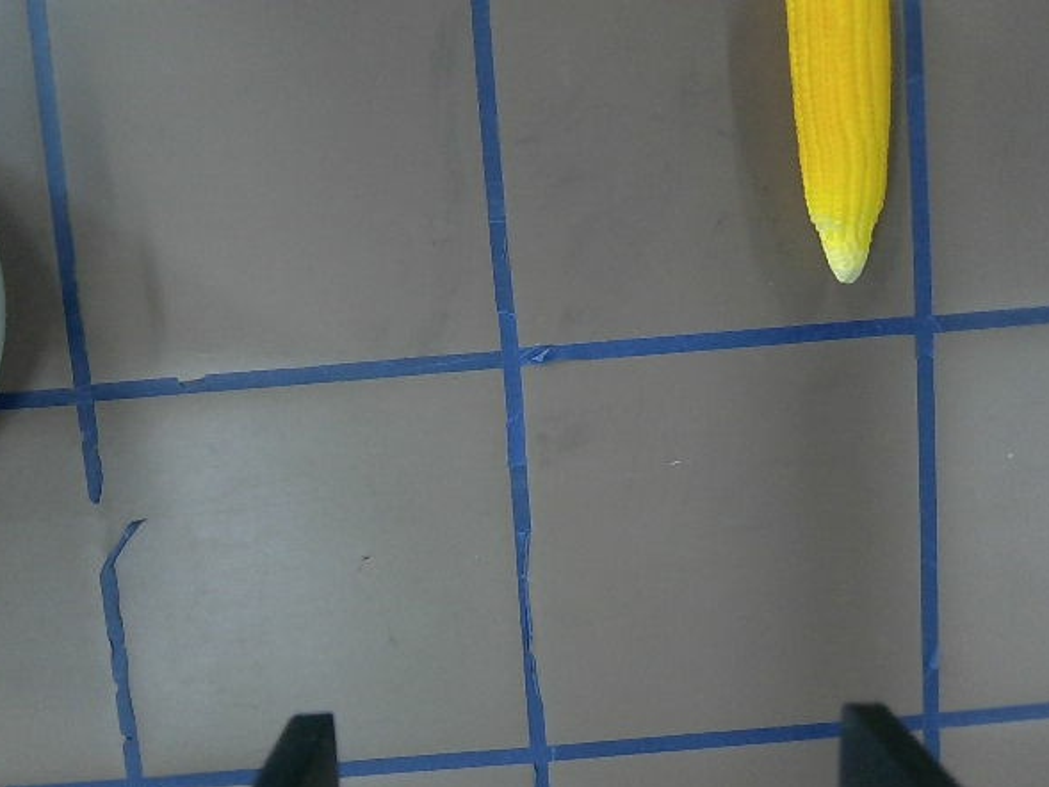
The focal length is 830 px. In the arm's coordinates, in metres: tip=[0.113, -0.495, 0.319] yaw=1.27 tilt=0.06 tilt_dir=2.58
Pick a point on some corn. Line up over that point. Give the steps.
Corn: pixel (836, 36)
Spot straight below the gripper: (539, 504)
Gap right in the picture ≈ 0.152 m
Gap up in the picture ≈ 0.238 m
Picture right, in the arm's axes = (cos(yaw), sin(yaw)) = (cos(1.27), sin(1.27)) = (0.296, 0.955)
Picture up, in the arm's axes = (-sin(yaw), cos(yaw)) = (-0.955, 0.296)
Move = gap right × picture right + gap up × picture up = 0.152 × (0.296, 0.955) + 0.238 × (-0.955, 0.296) = (-0.182, 0.216) m
New position = tip + move = (0.113, -0.495) + (-0.182, 0.216) = (-0.069, -0.279) m
Distance to move = √((-0.182)² + 0.216²) = 0.282 m
Lined up to begin with (within 0.02 m)? 0.282 ≥ 0.02, so no
